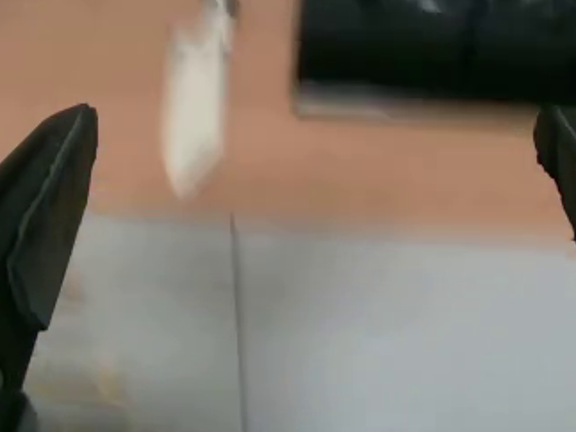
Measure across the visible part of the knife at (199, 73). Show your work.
True size: about 5.1 cm
Edge pixels: (164, 70), (228, 77)
Apparent size = sqrt((228 - 164)^2 + (77 - 70)^2) = 64 px
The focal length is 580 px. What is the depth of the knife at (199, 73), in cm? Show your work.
Distance from the camera = focal length * true size / apparent size = 580 * 5.1 / 64 = 46.2 cm
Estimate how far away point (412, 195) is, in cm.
38.9
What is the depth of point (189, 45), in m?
0.462
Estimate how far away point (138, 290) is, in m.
0.457
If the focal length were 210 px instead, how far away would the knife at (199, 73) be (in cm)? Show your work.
Distance from the camera = focal length * true size / apparent size = 210 * 5.1 / 64 = 16.7 cm
